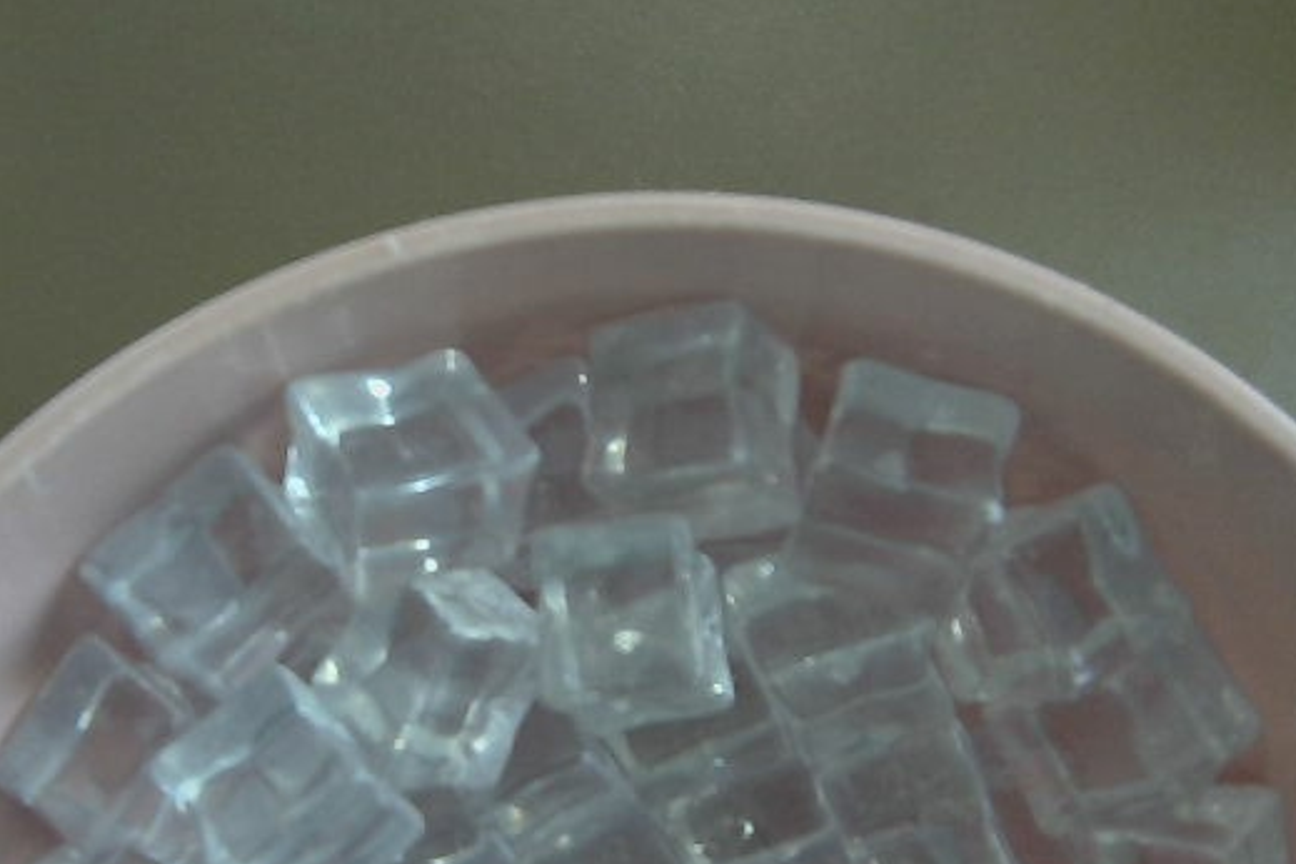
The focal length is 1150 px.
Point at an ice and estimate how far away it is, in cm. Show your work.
Location: (410, 463)
Edge pixels: (288, 496), (535, 446)
Apparent size = √((535 - 288)² + (496 - 446)²) = 252 px
Physical size ≈ 3.1 cm
Distance from the camera = focal length · physical size / apparent size = 1150 · 3.1 / 252 = 14.1 cm
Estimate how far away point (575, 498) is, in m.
0.15
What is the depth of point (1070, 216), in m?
0.22
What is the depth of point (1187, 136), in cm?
22.3
